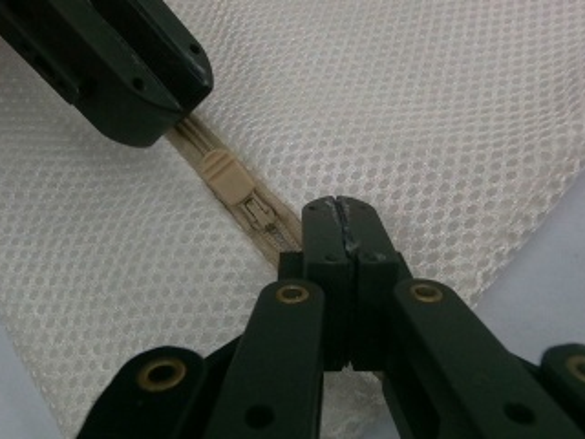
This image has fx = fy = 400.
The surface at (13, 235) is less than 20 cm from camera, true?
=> yes
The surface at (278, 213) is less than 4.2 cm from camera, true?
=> no
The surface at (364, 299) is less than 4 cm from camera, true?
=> no
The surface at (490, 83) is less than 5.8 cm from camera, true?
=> no
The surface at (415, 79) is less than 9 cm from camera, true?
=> no
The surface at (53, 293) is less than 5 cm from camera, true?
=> no
